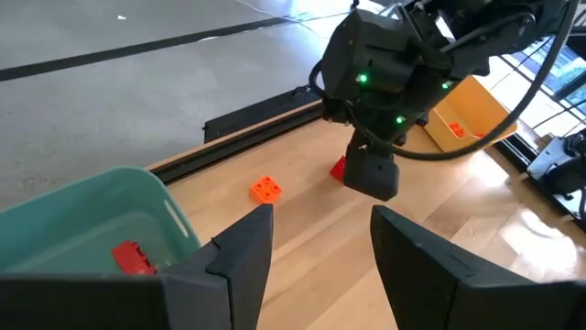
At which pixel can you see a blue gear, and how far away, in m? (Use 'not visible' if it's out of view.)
not visible

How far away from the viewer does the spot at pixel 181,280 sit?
0.041 m

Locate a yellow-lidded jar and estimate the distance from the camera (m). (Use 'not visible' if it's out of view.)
not visible

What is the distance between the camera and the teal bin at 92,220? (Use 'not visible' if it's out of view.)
0.324 m

